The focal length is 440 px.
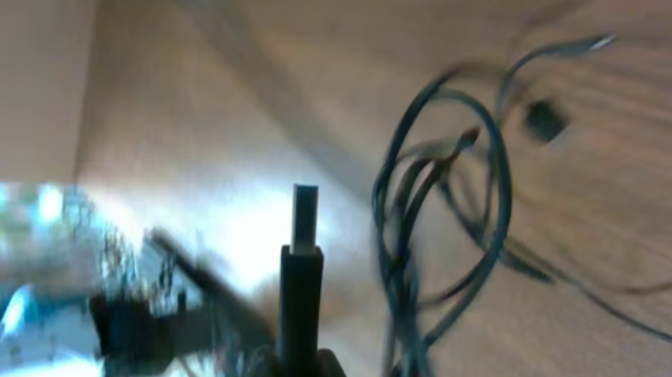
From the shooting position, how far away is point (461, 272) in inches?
13.76

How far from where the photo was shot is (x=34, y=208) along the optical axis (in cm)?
234.5

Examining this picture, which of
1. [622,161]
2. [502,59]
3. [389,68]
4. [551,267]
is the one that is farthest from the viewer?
[389,68]

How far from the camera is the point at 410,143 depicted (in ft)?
1.252

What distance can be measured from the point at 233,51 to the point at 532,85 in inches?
13.99

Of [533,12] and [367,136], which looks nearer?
[533,12]

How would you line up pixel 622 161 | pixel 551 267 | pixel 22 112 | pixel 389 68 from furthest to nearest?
pixel 22 112, pixel 389 68, pixel 551 267, pixel 622 161

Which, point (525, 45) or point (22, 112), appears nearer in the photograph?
point (525, 45)

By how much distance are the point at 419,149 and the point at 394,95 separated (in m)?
0.053

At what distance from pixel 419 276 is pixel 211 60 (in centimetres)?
38.8

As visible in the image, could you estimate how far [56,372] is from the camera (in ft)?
1.158

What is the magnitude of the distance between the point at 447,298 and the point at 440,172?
0.102m

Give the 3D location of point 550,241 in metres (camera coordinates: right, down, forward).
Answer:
(0.145, 0.037, 0.310)

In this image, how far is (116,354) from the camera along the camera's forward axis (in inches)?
15.31

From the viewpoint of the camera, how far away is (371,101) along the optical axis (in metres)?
0.409

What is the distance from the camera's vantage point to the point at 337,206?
1.416 ft

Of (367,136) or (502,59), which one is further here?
(367,136)

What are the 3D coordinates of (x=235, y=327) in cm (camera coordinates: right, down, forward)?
(-11.5, 15.8, 48.9)

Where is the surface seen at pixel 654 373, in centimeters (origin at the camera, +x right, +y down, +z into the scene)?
(19.0, 11.1, 27.1)

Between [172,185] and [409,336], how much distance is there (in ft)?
1.359

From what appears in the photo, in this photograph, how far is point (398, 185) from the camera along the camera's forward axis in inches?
15.28

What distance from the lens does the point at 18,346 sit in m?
0.349

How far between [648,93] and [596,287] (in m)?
0.123
